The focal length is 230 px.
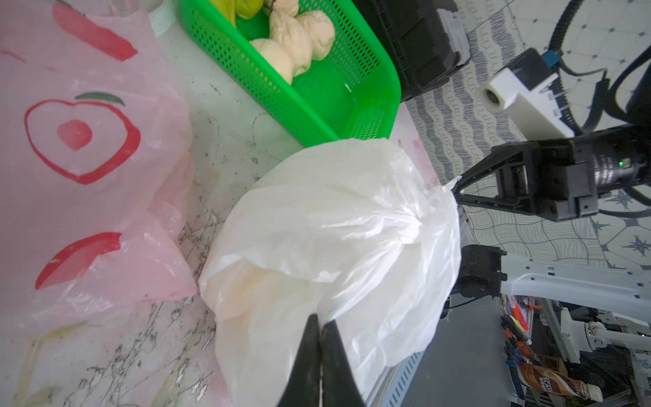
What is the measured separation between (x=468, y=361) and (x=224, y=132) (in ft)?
2.39

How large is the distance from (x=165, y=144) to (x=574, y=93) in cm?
75.7

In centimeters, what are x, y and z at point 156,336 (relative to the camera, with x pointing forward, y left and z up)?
(23.6, 17.0, -13.4)

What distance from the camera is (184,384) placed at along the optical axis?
0.791 ft

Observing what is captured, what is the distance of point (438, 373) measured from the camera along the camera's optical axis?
1.604 feet

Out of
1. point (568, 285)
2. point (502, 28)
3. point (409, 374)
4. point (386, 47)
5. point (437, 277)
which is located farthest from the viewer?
point (502, 28)

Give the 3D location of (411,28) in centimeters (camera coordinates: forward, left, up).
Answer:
(44.5, -17.8, 30.9)

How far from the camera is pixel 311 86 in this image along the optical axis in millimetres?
441

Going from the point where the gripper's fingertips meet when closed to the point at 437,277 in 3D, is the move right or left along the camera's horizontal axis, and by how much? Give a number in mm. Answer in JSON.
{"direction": "right", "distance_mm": 66}

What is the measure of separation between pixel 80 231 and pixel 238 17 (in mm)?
362

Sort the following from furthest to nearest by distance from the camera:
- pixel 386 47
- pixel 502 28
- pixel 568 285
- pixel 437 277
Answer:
pixel 502 28, pixel 386 47, pixel 568 285, pixel 437 277

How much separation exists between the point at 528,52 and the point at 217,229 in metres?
0.37

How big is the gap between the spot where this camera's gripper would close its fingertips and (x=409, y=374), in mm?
465

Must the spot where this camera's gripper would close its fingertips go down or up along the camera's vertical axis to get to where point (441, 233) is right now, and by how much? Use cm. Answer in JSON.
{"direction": "up", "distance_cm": 3.1}

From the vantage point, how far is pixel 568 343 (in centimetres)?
99.9

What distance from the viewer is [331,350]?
73mm

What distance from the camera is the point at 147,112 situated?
0.655ft

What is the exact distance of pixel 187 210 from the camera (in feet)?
0.90

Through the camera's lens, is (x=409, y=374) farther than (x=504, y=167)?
Yes

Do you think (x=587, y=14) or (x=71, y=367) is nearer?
(x=71, y=367)

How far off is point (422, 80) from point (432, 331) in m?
0.48

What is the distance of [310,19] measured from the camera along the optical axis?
0.39 m

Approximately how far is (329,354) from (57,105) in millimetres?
239

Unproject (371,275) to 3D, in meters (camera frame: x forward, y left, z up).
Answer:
(0.106, -0.023, -0.034)

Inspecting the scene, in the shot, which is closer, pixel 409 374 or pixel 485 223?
pixel 409 374

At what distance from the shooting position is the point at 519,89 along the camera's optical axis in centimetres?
21.5

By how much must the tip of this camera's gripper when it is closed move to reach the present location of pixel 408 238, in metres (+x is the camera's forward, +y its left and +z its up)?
(0.026, -0.046, 0.030)
